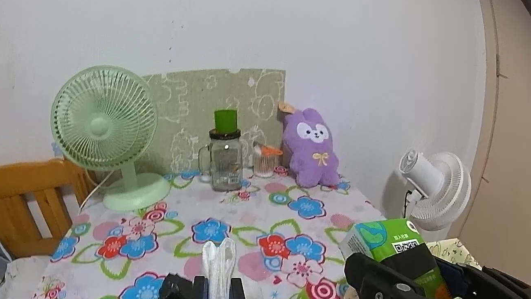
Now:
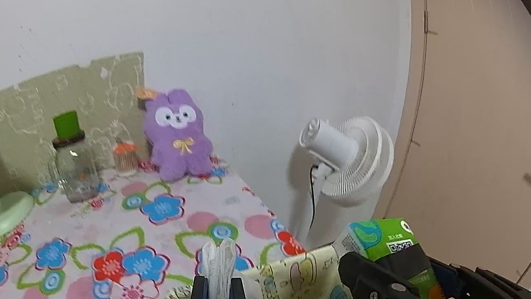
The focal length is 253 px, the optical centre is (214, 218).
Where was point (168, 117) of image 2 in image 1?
[308, 131]
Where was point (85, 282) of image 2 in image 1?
[254, 256]
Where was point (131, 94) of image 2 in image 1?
[272, 105]
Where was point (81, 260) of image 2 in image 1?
[246, 238]
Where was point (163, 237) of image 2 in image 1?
[315, 229]
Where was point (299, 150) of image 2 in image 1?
[395, 176]
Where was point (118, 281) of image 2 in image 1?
[287, 258]
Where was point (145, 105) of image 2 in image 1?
[285, 117]
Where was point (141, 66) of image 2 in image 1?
[283, 83]
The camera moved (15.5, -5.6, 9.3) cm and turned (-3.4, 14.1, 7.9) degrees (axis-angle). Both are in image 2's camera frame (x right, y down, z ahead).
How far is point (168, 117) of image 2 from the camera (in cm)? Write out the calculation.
In image 1: (308, 131)
Lens distortion: too large to triangulate
Depth by eye ≈ 50.5 cm
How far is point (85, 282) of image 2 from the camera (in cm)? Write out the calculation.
In image 1: (254, 256)
Lens distortion: too large to triangulate
Depth by eye ≈ 31.6 cm
